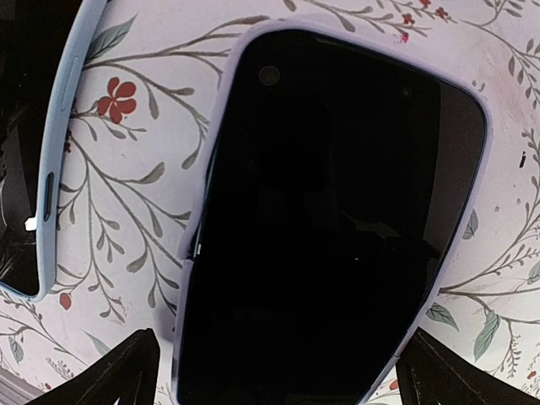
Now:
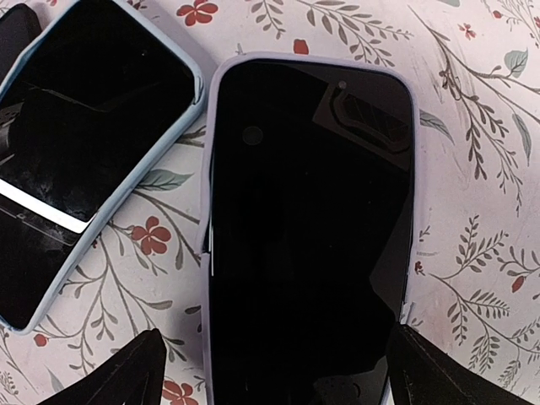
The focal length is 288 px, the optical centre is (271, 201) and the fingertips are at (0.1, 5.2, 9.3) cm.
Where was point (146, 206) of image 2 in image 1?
[102, 73]
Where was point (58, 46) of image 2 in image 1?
out of view
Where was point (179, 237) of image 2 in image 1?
[144, 82]
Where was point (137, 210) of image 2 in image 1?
[94, 83]
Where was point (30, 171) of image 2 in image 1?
out of view
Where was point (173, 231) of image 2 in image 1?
[136, 79]
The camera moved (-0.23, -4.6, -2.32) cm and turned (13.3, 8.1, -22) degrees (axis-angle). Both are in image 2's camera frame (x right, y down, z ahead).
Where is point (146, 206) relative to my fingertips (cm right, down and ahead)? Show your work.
In image 1: (102, 73)
Lens distortion: too large to triangulate
Estimated depth ≈ 10.2 cm
Right of the camera ≈ -4.7 cm
Down from the camera ≈ 0.2 cm
Offset = (right, down, depth) - fingertips = (-4.7, 0.2, 10.2) - (0.1, 5.2, 9.3) = (-4.8, -5.0, 0.9) cm
Between the fingers? no
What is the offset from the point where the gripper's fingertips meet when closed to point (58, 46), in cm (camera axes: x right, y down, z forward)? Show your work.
In image 1: out of view, so can't triangulate
Estimated depth ≈ 7.8 cm
Right of the camera ≈ -8.2 cm
Down from the camera ≈ -5.9 cm
Offset = (right, down, depth) - fingertips = (-8.2, -5.9, 7.8) - (0.1, 5.2, 9.3) = (-8.3, -11.1, -1.5) cm
Between the fingers? no
